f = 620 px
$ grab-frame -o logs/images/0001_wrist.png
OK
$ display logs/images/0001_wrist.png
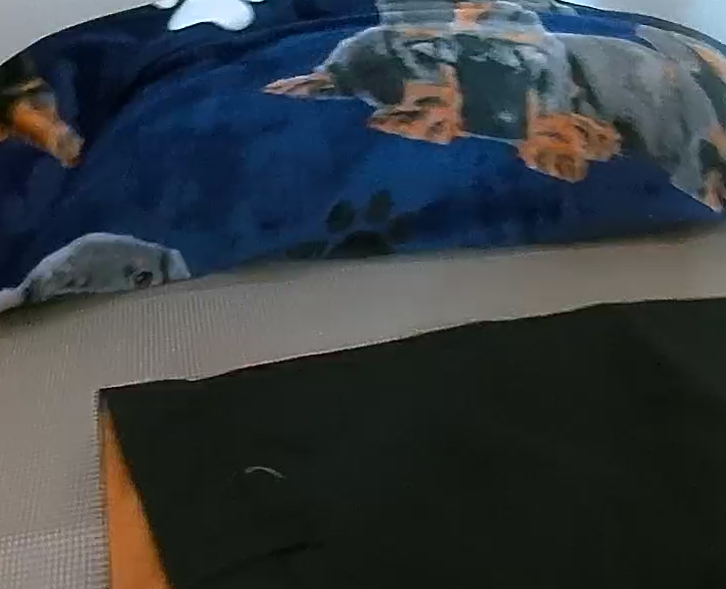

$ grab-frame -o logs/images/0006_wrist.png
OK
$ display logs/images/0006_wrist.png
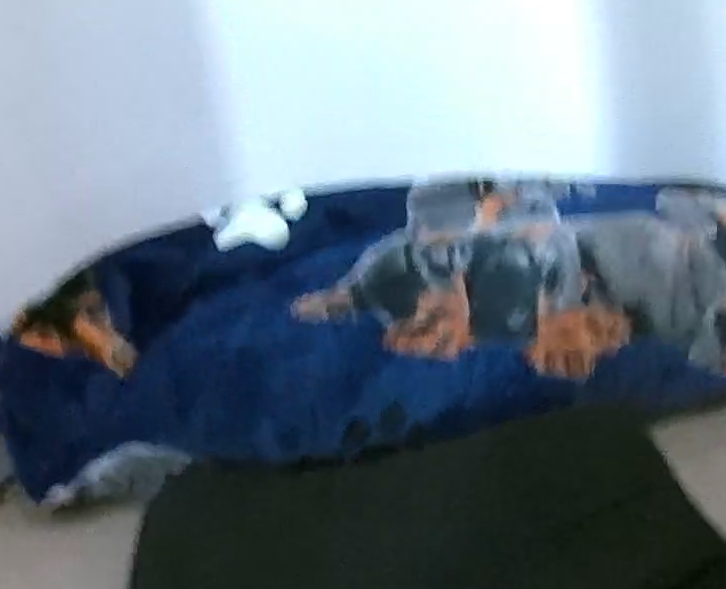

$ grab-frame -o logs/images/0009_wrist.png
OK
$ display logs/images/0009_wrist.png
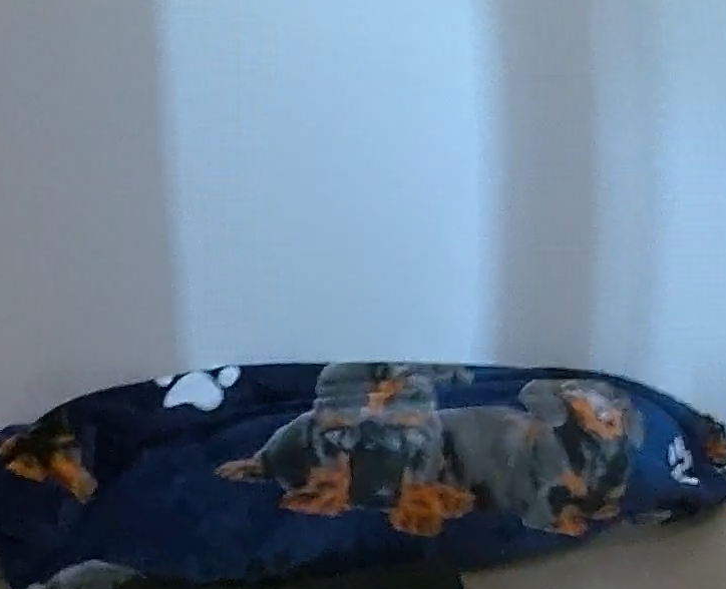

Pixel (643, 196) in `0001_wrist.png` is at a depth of 44 centimeters.
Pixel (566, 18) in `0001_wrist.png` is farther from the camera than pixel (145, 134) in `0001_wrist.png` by 12 centimeters.
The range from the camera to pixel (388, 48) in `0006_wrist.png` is 54 centimeters.
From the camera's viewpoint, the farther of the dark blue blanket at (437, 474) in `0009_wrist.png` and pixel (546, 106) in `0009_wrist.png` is pixel (546, 106) in `0009_wrist.png`.
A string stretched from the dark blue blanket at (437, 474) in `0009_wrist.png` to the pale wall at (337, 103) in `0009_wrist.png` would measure 41 centimeters.
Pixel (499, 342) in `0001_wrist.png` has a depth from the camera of 33 centimeters.
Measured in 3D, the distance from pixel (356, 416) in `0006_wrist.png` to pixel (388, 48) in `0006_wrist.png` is 33 centimeters.
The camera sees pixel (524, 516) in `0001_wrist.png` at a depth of 23 centimeters.
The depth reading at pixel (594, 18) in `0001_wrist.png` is 49 centimeters.
